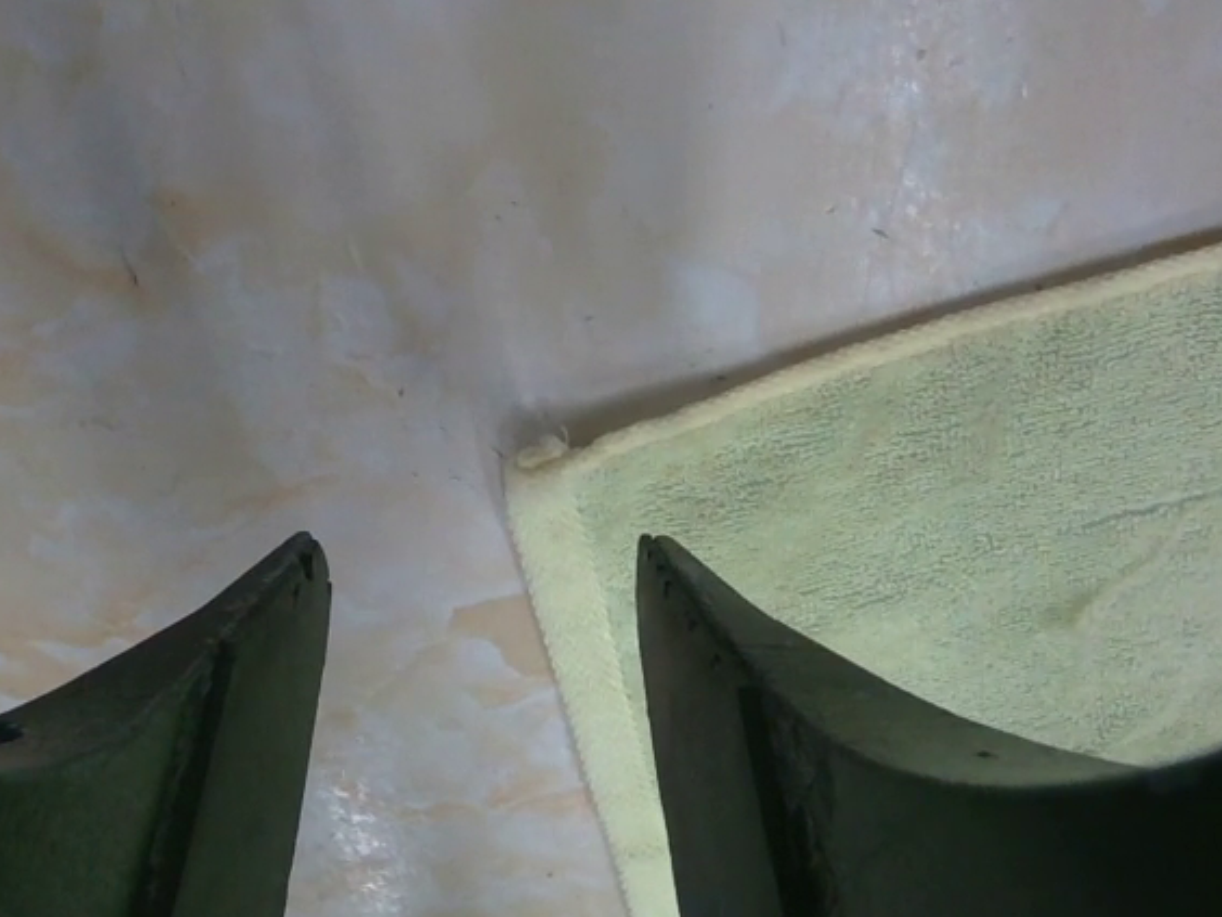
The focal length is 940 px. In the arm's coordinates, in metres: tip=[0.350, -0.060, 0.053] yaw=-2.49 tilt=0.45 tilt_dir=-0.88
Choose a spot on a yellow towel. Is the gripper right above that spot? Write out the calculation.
Yellow towel: at (1043, 495)
Going straight down, the gripper lands at: (484, 459)
Error right in the image: about 0.114 m
Error up in the image: about -0.009 m
Image right, in the arm's axes = (cos(yaw), sin(yaw)) = (cos(-2.49), sin(-2.49)) = (-0.795, -0.606)
Image up, in the arm's axes = (-sin(yaw), cos(yaw)) = (0.606, -0.795)
Move = error right * image right + error up * image up = 0.114 * (-0.795, -0.606) + (-0.009) * (0.606, -0.795) = (-0.096, -0.062) m
Target = tip + move = (0.350, -0.060) + (-0.096, -0.062) = (0.254, -0.122) m
Length of the move = sqrt((-0.096)^2 + (-0.062)^2) = 0.114 m
Lined up (within 0.02 m)? 0.114 >= 0.02, so no
